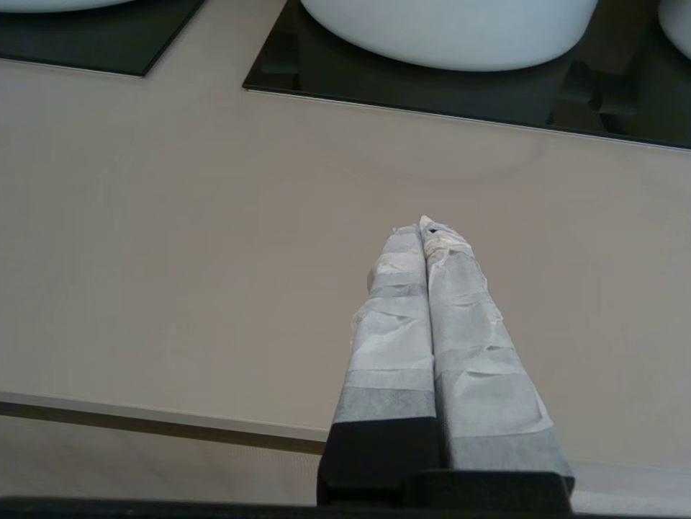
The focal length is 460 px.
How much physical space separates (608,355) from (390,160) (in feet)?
0.651

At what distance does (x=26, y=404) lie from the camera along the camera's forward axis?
0.812 ft

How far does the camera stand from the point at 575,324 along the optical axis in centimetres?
26.7

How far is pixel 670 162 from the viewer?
1.140 ft

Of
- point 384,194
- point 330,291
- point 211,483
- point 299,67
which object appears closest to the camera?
point 211,483

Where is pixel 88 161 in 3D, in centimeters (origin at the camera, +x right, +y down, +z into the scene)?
(-18.2, -7.0, 34.6)

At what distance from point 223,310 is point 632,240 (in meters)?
0.273

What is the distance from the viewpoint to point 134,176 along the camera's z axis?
0.338 meters

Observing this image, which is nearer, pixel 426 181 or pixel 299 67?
pixel 426 181

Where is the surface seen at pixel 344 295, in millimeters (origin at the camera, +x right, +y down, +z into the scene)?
(0, 22, 280)

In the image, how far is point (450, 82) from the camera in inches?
15.67

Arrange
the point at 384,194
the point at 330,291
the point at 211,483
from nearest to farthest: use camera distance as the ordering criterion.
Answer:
the point at 211,483 < the point at 330,291 < the point at 384,194

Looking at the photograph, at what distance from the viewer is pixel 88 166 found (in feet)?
1.127

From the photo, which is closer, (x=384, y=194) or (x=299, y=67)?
(x=384, y=194)

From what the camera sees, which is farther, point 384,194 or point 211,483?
point 384,194

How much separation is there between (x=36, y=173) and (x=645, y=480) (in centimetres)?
42.0

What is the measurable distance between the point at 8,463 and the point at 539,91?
17.48 inches

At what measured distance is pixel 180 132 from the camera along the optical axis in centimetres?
36.4

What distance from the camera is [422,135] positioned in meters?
0.363

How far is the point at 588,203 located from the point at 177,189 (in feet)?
0.958

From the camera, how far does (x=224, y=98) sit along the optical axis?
38.7cm

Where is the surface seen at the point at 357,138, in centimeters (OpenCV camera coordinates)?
(1.0, -9.4, 36.0)

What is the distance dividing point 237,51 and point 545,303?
0.342m
